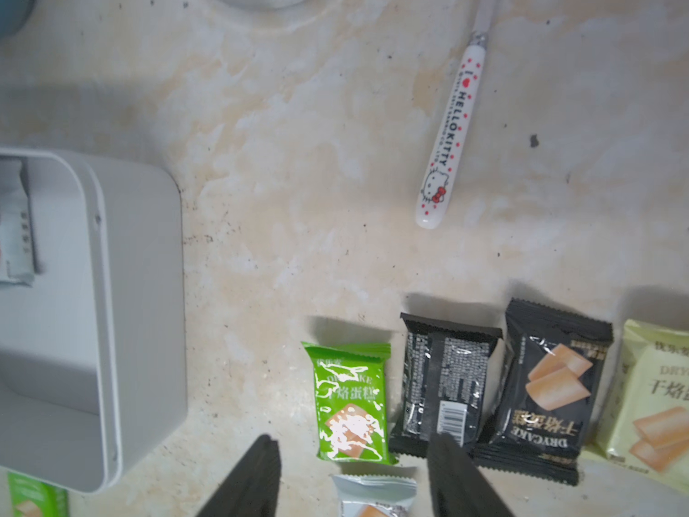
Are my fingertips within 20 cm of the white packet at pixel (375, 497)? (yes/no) Yes.
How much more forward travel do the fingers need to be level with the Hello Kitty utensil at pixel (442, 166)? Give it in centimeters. 9.4 cm.
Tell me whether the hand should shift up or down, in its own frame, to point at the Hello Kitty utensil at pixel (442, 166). Up.
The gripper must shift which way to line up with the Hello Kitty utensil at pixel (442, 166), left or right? Right.
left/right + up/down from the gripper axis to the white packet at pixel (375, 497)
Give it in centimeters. Right 1.1 cm, down 12.3 cm.
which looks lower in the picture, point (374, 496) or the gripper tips Point (374, 496).
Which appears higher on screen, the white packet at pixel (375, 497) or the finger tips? The finger tips.
